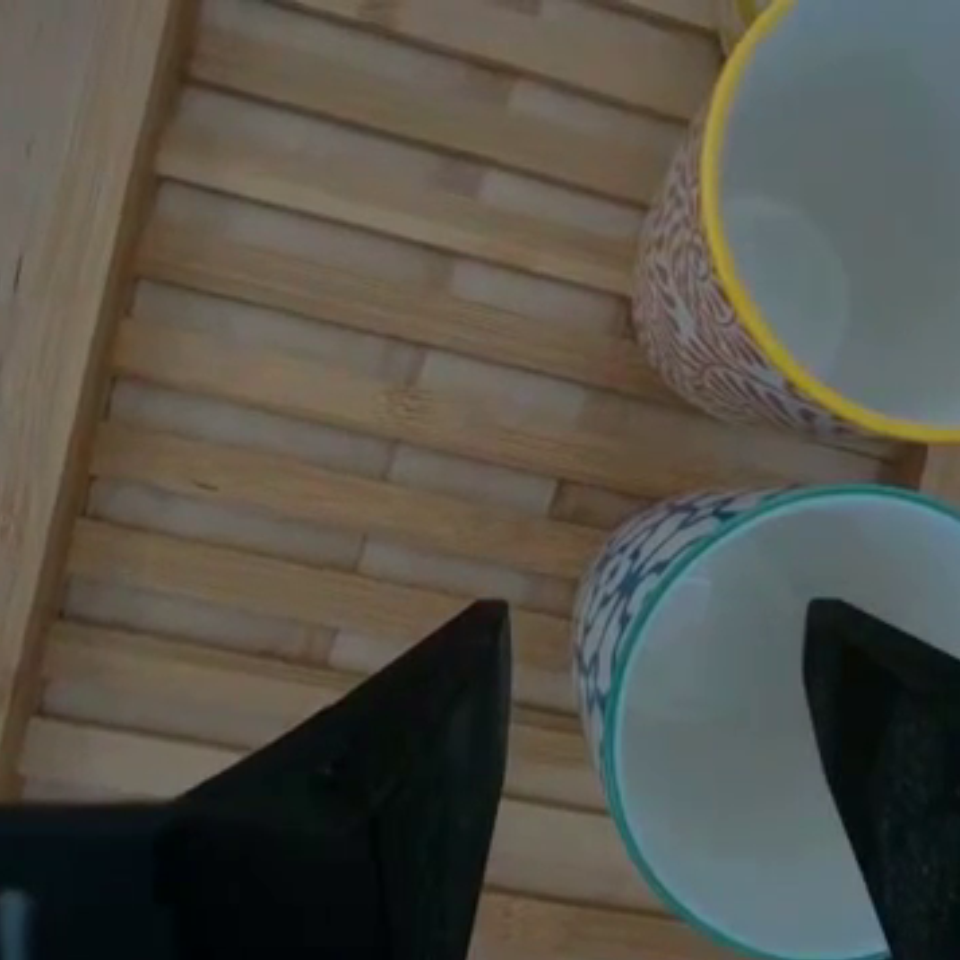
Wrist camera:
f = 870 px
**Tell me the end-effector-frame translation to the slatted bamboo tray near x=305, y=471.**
left 8.9 centimeters, then down 2.1 centimeters, then forward 13.1 centimeters

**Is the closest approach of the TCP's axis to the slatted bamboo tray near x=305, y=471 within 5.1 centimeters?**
no

